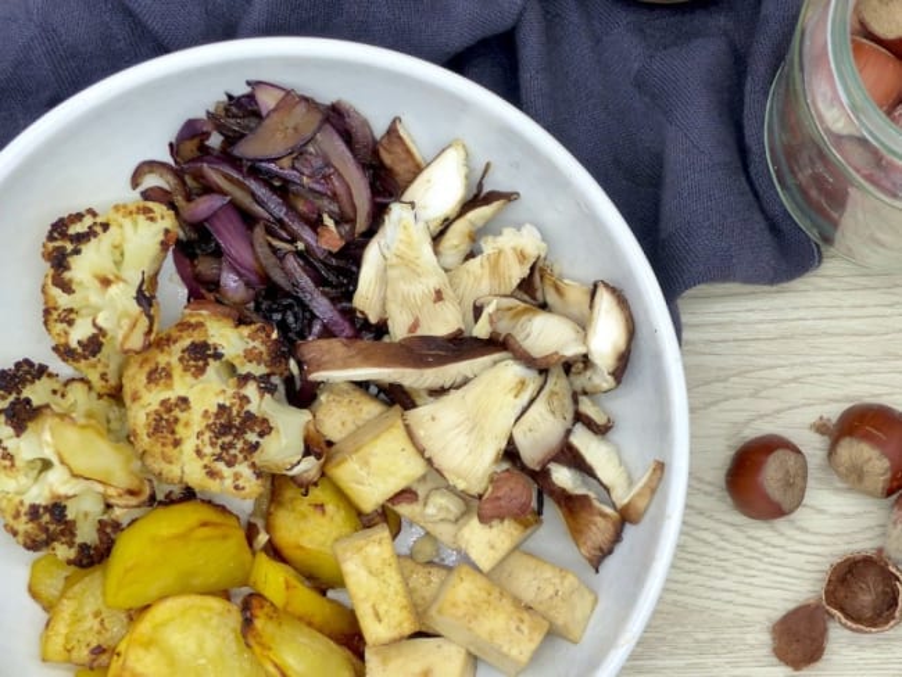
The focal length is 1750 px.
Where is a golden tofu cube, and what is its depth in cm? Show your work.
Location: (464, 522)
Endpoints: (393, 504), (518, 545)
Size in the image = sqrt((518 - 393)^2 + (545 - 504)^2) = 132 px
Physical size: about 3.5 cm
Depth = focal length * physical size / size in the image = 1750 * 3.5 / 132 = 46.4 cm
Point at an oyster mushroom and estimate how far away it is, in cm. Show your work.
Location: (397, 361)
Endpoints: (297, 358), (508, 358)
Size in the image = 508 - 297 = 211 px
Physical size: about 5.4 cm
Depth = focal length * physical size / size in the image = 1750 * 5.4 / 211 = 44.8 cm
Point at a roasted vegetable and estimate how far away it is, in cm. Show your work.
Location: (104, 286)
Endpoints: (85, 375), (125, 204)
Size in the image = sqrt((125 - 85)^2 + (375 - 204)^2) = 176 px
Physical size: about 4.6 cm
Depth = focal length * physical size / size in the image = 1750 * 4.6 / 176 = 45.7 cm
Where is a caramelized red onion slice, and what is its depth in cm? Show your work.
Location: (258, 197)
Endpoints: (200, 157), (324, 251)
Size in the image = sqrt((324 - 200)^2 + (251 - 157)^2) = 156 px
Physical size: about 4.2 cm
Depth = focal length * physical size / size in the image = 1750 * 4.2 / 156 = 47.1 cm
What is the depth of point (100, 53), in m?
0.497
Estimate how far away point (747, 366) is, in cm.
50.3
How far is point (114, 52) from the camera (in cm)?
49.8
